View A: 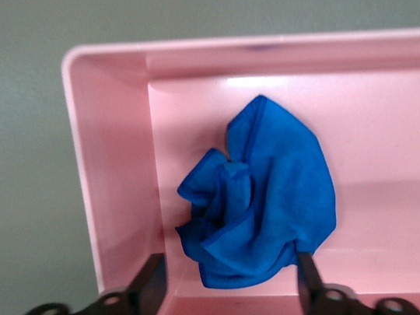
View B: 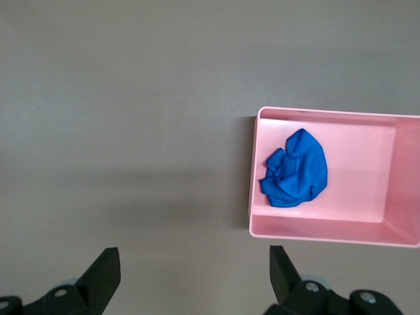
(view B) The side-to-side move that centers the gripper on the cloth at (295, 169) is 7.4 inches to the right.
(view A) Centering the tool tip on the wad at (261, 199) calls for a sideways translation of 0.8 inches to the right.
